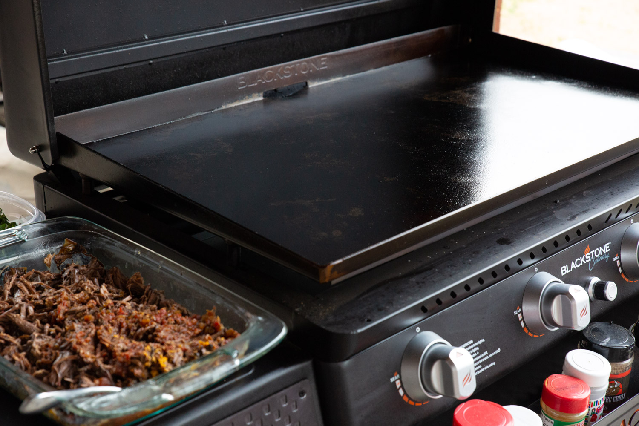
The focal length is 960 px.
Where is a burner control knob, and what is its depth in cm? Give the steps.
Location: (436, 369)
Endpoints: (402, 357), (476, 384)
Span in the image = sqrt((476 - 402)^2 + (384 - 357)^2) = 79 px
Actual span: about 7.7 cm
Distance from the camera = focal length * actual span / span in the image = 960 * 7.7 / 79 = 93.6 cm
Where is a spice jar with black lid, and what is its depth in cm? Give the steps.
Location: (614, 354)
Endpoints: (604, 322), (622, 403)
Span in the image = sqrt((622 - 604)^2 + (403 - 322)^2) = 83 px
Actual span: about 9.7 cm
Distance from the camera = focal length * actual span / span in the image = 960 * 9.7 / 83 = 112.2 cm
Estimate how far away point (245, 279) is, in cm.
99.7
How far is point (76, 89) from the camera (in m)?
1.21
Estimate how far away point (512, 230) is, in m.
1.08
